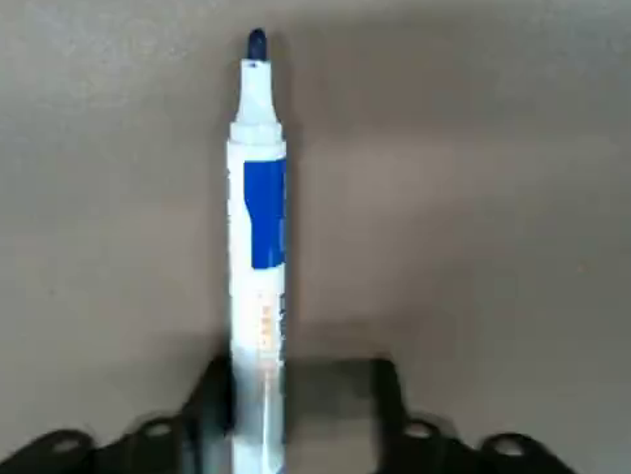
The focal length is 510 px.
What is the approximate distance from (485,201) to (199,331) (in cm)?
9.1

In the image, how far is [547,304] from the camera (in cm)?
14.7

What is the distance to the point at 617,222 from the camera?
0.139m

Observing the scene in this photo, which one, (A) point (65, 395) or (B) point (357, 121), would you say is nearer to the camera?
(B) point (357, 121)

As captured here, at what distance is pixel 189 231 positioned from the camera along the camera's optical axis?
141 mm

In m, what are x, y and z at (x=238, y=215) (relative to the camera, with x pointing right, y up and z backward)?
(-0.019, 0.005, -0.126)

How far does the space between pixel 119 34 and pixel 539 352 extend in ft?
0.484

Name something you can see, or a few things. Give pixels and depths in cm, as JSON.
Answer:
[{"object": "marker", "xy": [259, 280], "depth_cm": 13.1}]

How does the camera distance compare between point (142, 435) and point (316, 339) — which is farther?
point (316, 339)

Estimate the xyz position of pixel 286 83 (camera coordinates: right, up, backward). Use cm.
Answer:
(-0.7, 3.9, -12.8)

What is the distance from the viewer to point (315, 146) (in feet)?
0.438

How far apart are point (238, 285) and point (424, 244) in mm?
53

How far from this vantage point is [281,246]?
0.131 m

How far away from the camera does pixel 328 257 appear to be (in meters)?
0.143

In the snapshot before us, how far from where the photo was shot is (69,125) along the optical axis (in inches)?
5.23

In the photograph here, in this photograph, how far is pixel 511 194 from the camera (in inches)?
5.39

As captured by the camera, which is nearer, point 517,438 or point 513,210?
point 517,438

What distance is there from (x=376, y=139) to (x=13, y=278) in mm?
110
